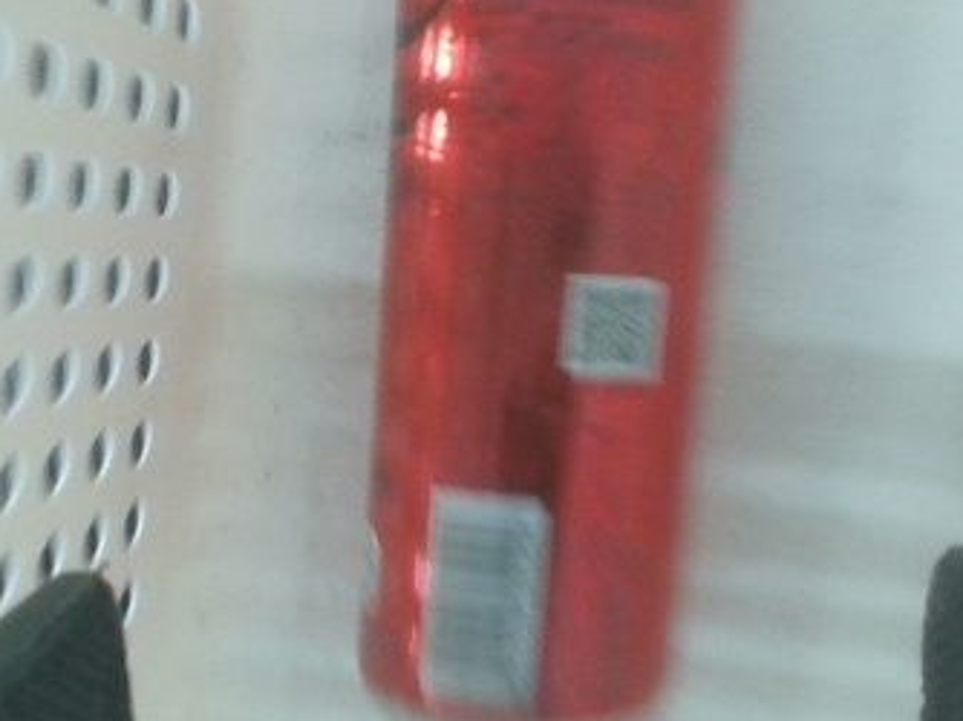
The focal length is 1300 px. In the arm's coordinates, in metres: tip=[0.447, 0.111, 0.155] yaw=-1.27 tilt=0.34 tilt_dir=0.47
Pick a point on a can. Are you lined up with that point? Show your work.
Can: at (552, 237)
Spot straight below the gripper: (551, 488)
Offset right in the image ≈ 0.001 m
Offset up in the image ≈ 0.038 m
Image right, in the arm's axes = (cos(yaw), sin(yaw)) = (cos(-1.27), sin(-1.27)) = (0.296, -0.955)
Image up, in the arm's axes = (-sin(yaw), cos(yaw)) = (0.955, 0.296)
Move = offset right × image right + offset up × image up = 0.001 × (0.296, -0.955) + 0.038 × (0.955, 0.296) = (0.037, 0.010) m
Target = tip + move = (0.447, 0.111) + (0.037, 0.010) = (0.484, 0.121) m
Distance to move = √(0.037² + 0.010²) = 0.038 m
Lined up (within 0.02 m)? 0.038 ≥ 0.02, so no
